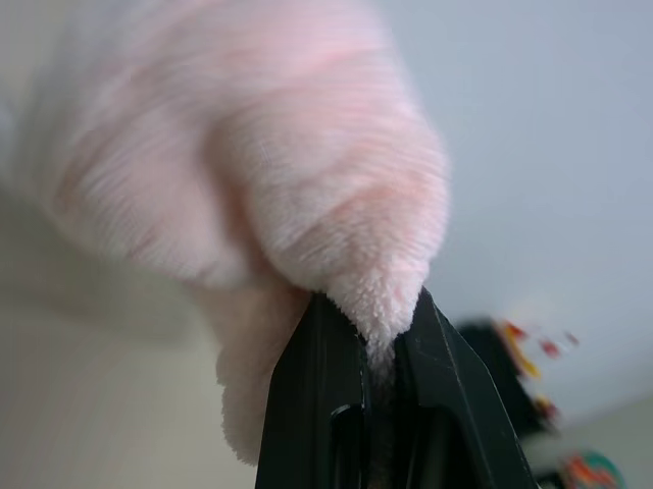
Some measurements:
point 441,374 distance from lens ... 0.06 meters
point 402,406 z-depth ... 0.06 meters
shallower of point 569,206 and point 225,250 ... Point 225,250
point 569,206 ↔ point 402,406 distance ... 0.92 meters
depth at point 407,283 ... 0.07 meters
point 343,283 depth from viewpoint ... 0.07 meters
